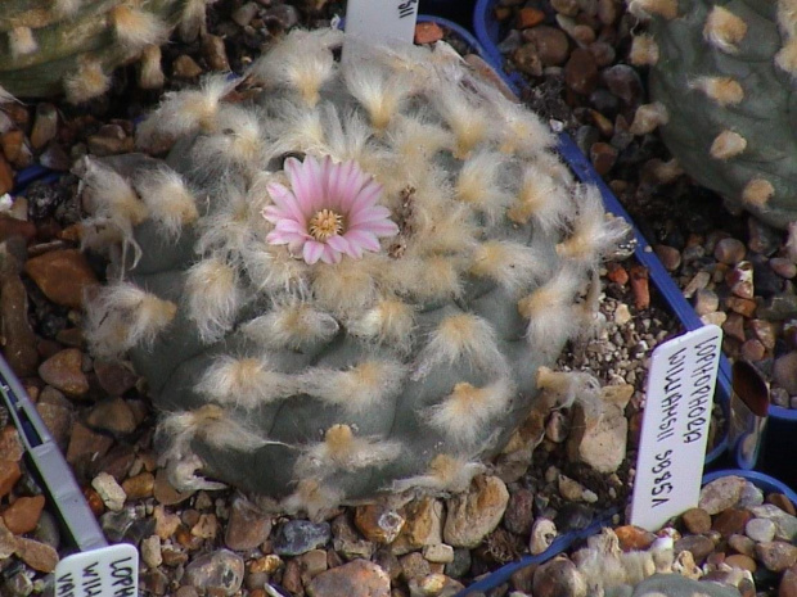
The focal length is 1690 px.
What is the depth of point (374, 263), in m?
0.301
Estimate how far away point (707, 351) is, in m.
0.333
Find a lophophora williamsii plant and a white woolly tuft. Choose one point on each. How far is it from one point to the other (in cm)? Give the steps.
Lophophora williamsii plant: pixel (345, 272), depth ≈ 29.8 cm
White woolly tuft: pixel (207, 432), depth ≈ 31.1 cm
Offset across the image ≈ 3.9 cm
Depth offset = 31.1 − 29.8 = 1.3 cm
Distance = √(offset across the image² + depth offset²) = √(3.9² + 1.3²) = 4.1 cm
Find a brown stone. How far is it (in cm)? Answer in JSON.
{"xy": [62, 276], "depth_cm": 36.9}
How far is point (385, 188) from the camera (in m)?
0.307
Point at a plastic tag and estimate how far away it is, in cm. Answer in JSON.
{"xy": [675, 425], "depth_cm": 33.8}
